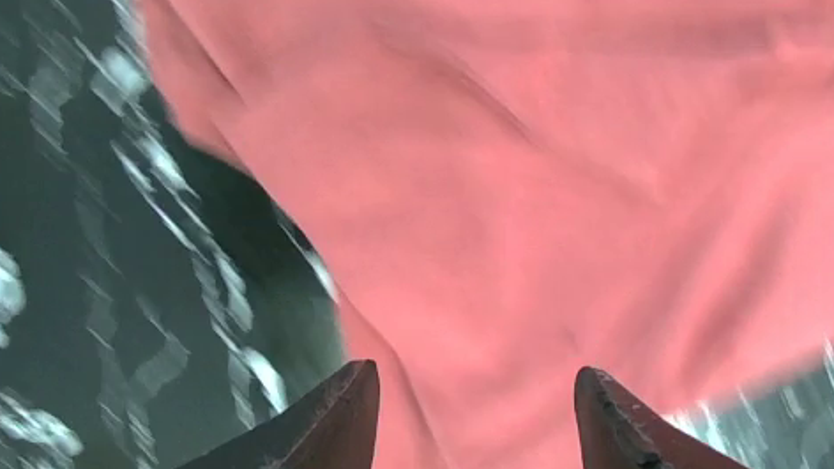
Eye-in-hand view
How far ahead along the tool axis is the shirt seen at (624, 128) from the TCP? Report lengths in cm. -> 14.2 cm.
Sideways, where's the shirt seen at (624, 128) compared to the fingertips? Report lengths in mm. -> 56 mm to the right.
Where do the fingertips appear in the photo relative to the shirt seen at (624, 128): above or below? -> Below.
